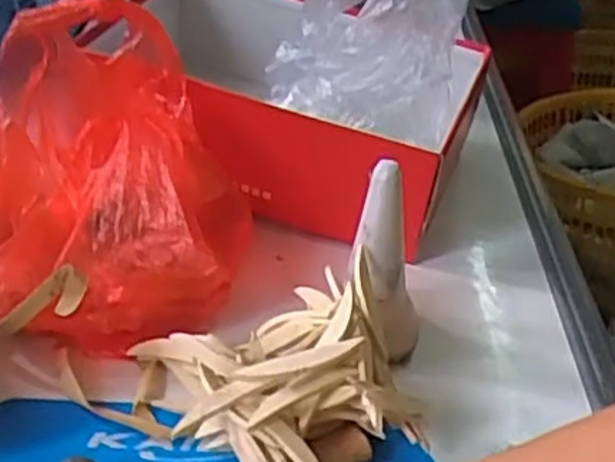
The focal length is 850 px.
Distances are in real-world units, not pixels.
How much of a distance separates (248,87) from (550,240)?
0.350 meters

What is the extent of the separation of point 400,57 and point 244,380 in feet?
0.980

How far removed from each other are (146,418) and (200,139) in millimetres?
230

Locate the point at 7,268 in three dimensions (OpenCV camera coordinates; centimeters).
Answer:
(-20.5, 2.6, 57.9)

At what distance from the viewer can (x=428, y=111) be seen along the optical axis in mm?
677

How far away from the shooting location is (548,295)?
2.175 ft

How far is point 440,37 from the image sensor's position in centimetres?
66.4

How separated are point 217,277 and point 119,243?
0.076 metres

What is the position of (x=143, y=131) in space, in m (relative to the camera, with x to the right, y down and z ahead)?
(-0.119, -0.072, 0.612)

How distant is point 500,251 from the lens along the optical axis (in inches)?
27.98

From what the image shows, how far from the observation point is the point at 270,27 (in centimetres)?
81.9

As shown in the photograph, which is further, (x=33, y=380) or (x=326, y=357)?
(x=33, y=380)

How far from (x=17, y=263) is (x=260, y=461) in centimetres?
23.2

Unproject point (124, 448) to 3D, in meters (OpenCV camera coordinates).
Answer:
(-0.114, 0.136, 0.531)

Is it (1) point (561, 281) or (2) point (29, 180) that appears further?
(1) point (561, 281)

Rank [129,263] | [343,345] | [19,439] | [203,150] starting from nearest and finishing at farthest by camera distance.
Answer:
1. [343,345]
2. [19,439]
3. [129,263]
4. [203,150]

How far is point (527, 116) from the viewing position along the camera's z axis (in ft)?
5.680

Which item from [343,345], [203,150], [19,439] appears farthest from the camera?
[203,150]

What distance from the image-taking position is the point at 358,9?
0.631 meters

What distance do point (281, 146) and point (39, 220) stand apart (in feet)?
0.641

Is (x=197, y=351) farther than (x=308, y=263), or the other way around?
(x=308, y=263)

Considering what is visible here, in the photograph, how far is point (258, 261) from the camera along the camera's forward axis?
680 millimetres

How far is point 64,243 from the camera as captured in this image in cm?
61.3
